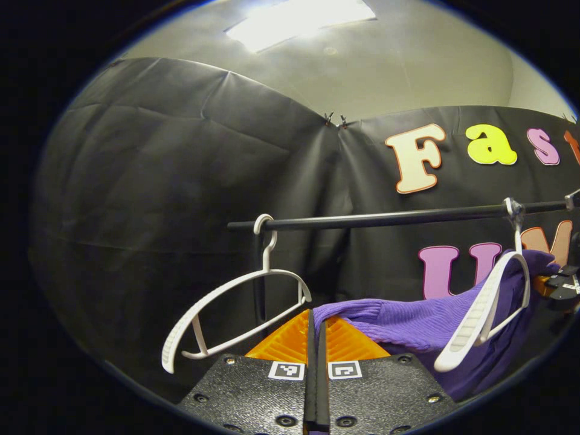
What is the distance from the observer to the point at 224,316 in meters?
0.41

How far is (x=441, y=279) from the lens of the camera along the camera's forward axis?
0.48m

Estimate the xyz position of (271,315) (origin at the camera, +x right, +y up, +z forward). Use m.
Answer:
(-0.061, -0.309, 0.475)

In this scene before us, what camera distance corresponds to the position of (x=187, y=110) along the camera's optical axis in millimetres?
403

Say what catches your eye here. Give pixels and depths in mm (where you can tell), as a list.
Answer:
- white plastic hanger (484, 315)
- ribbed purple knit garment (415, 324)
- black rail (391, 218): 195 mm

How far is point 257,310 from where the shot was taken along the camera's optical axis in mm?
250

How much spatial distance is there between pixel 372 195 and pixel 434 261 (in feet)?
1.28

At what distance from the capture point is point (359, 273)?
699 millimetres

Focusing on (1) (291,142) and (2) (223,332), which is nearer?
(2) (223,332)

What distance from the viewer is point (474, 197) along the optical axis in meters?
0.42

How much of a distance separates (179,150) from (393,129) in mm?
865

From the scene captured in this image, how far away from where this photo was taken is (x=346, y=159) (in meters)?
0.88

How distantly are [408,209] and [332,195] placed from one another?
0.31 m

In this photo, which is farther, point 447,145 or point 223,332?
point 447,145

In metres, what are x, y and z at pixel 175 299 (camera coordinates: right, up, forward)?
(-0.262, -0.201, 0.338)

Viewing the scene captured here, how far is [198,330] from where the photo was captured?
5.00 inches

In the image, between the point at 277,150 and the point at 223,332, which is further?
the point at 277,150

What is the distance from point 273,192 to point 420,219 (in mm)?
443
